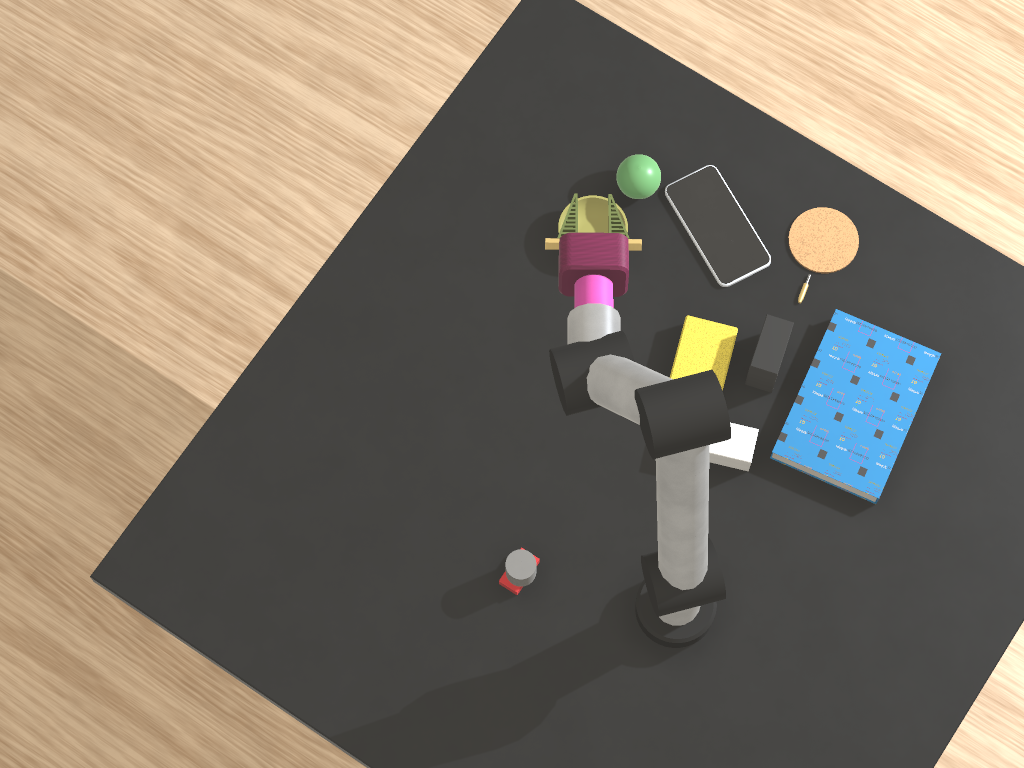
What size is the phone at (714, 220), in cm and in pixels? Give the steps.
True size ≈ 15.6 cm
Endpoints: (687, 175), (748, 276)
Apparent size = √((748 − 687)² + (276 − 175)²) = 118 px
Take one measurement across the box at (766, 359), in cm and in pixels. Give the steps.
True size ≈ 9.1 cm
Endpoints: (758, 387), (780, 318)
Apparent size = √((780 − 758)² + (387 − 318)²) = 72 px
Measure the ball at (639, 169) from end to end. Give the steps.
True size ≈ 5.5 cm
Endpoints: (639, 154), (639, 198)
Apparent size = 198 − 154 = 44 px
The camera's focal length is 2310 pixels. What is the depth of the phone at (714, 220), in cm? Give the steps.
Depth = focal length × true size ÷ apparent size = 2310 × 15.6 ÷ 118 = 305.4 cm
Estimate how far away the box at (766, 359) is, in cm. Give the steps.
Depth = focal length × true size ÷ apparent size = 2310 × 9.1 ÷ 72 = 292.0 cm
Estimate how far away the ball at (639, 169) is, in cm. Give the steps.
Depth = focal length × true size ÷ apparent size = 2310 × 5.5 ÷ 44 = 288.8 cm
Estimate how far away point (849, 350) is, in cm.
285.9
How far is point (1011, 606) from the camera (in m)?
2.78
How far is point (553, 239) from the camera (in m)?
2.52
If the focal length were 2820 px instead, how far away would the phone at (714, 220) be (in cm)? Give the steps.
Depth = focal length × true size ÷ apparent size = 2820 × 15.6 ÷ 118 = 372.8 cm
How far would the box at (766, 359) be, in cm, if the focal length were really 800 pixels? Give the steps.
Depth = focal length × true size ÷ apparent size = 800 × 9.1 ÷ 72 = 101.1 cm
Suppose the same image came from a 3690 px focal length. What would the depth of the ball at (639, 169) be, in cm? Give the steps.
Depth = focal length × true size ÷ apparent size = 3690 × 5.5 ÷ 44 = 461.2 cm
